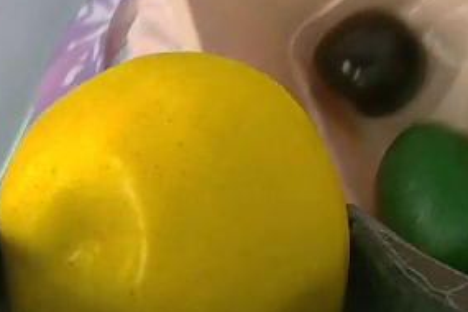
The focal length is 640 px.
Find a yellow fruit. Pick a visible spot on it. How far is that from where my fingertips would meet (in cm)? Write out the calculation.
Where the fingertips would meet: at (177, 212), depth ≈ 14.9 cm
Yellow fruit: at (173, 245), depth ≈ 10.5 cm
Forward = object depth − fingertip depth = 10.5 − 14.9 = -4.4 cm
Right of the fingertips ≈ 0.0 cm
Down from the fingertips ≈ 0.0 cm
Straight-line distance = √(forward² + right² + down²) = √((-4.4)² + 0.0² + 0.0²) = 4.4 cm
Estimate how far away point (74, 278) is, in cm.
10.9
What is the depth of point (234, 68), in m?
0.124
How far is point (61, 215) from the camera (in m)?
0.111
